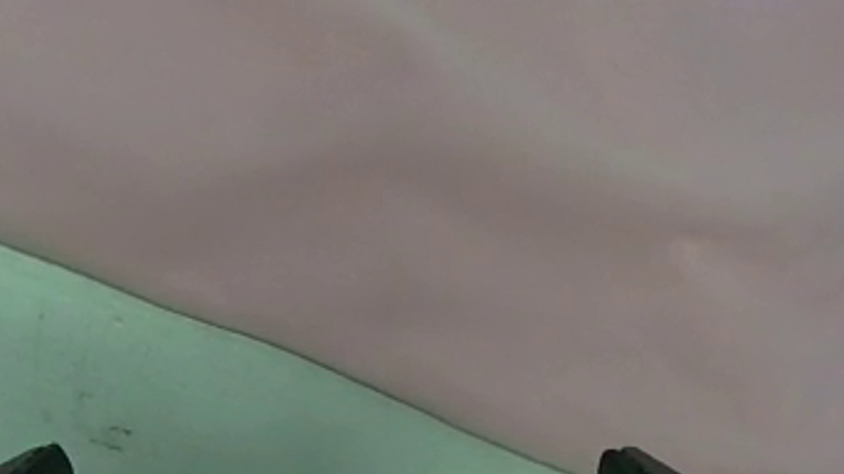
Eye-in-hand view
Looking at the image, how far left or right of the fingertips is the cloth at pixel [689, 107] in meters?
0.091 right
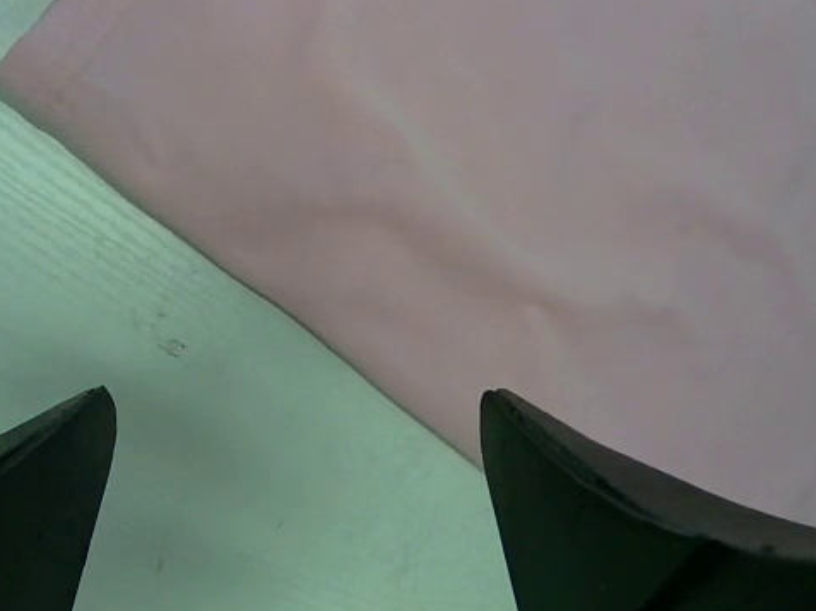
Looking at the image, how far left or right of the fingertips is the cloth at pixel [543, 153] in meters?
0.103 right
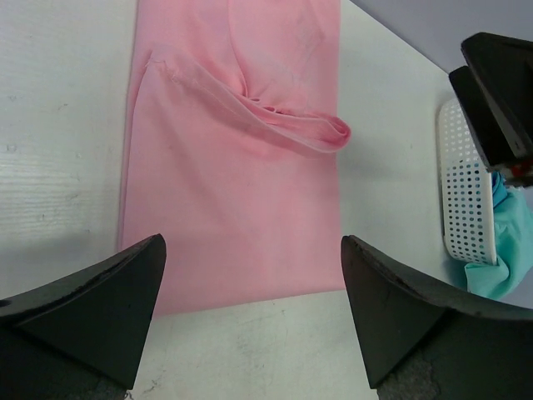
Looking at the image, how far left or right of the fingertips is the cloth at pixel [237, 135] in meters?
0.022 left
